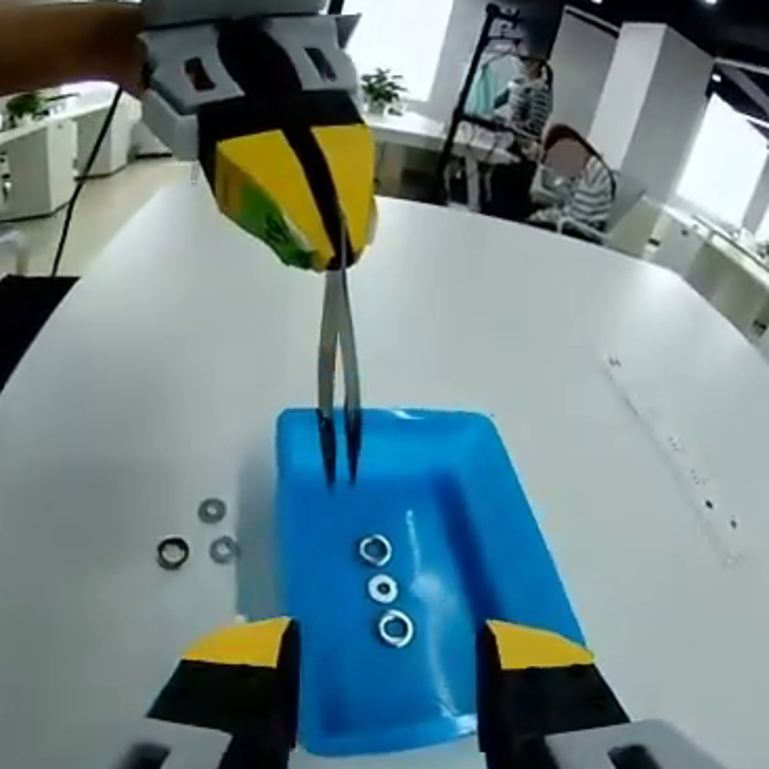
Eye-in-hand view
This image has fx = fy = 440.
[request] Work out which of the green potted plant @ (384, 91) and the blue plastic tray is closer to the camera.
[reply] blue plastic tray
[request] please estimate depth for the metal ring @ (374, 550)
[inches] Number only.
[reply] 9.3
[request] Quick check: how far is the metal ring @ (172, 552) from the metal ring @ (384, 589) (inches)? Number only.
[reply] 4.5
